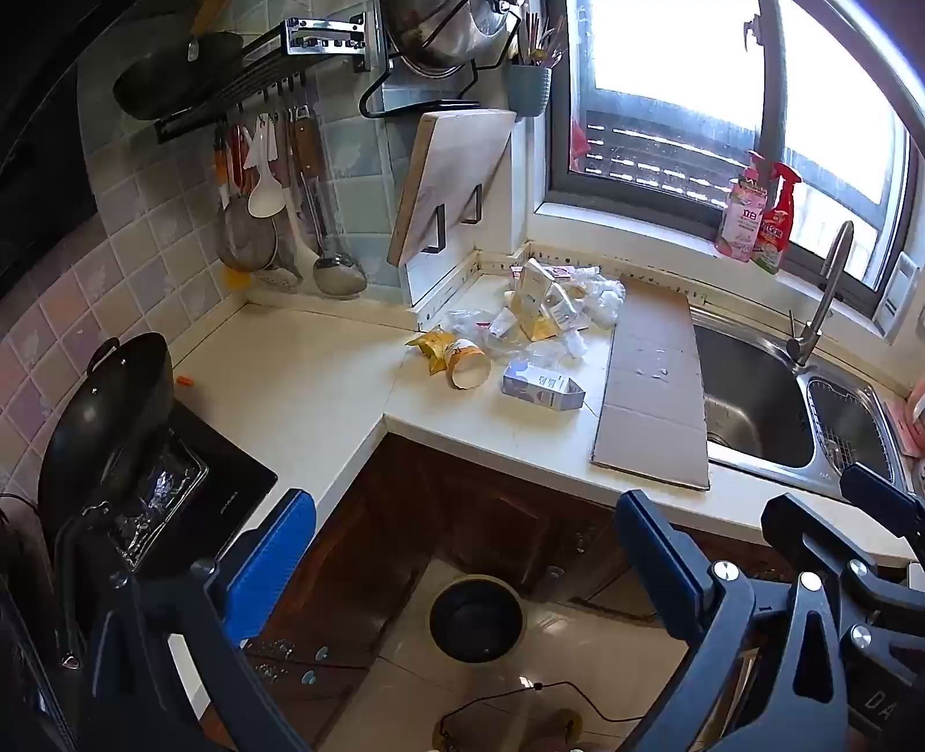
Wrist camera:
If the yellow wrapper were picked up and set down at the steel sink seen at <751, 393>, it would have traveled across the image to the right.
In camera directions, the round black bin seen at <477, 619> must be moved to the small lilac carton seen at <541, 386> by 2.3 inches right, 26.0 inches up and 16.6 inches back.
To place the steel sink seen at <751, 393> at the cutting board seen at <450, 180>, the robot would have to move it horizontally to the left in the image.
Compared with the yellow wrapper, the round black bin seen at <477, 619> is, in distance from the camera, farther.
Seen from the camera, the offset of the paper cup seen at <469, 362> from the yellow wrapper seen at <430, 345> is 2.3 inches right, 1.1 inches down and 1.4 inches back.
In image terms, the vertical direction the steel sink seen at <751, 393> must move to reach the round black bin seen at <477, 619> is down.
